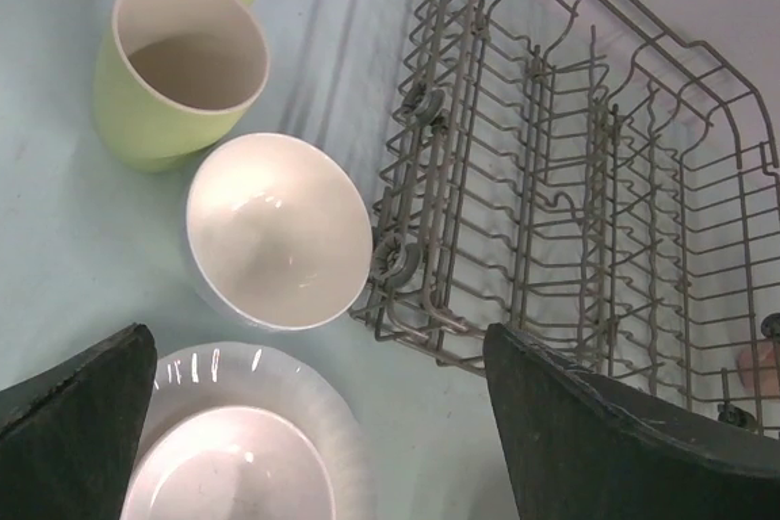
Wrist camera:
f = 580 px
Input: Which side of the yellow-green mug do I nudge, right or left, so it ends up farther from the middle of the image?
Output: right
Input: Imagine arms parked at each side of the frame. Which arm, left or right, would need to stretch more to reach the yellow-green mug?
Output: right
